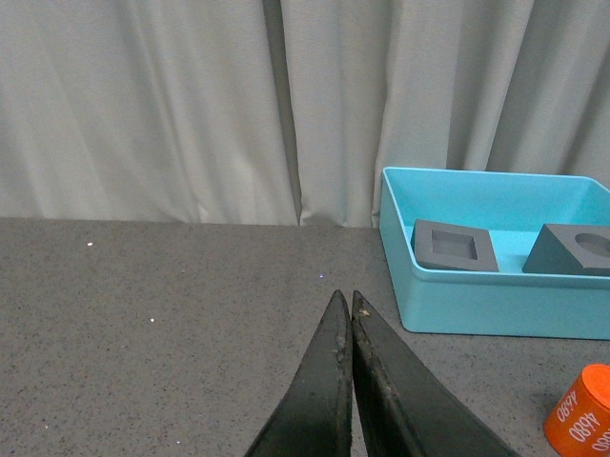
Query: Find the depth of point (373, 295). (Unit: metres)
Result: 0.497 metres, roughly.
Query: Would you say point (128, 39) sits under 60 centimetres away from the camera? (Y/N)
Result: Y
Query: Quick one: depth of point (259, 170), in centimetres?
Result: It's 57.9 centimetres away.
